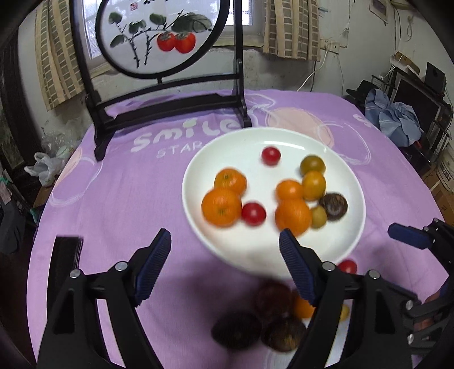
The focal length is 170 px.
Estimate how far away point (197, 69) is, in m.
0.799
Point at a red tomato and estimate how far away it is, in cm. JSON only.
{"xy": [252, 213], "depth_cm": 19.3}
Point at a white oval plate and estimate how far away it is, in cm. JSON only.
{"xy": [251, 249], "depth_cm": 18.6}
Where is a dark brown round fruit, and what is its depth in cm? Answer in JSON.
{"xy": [334, 204], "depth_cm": 19.5}
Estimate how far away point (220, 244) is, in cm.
17.8
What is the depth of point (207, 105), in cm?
36.4
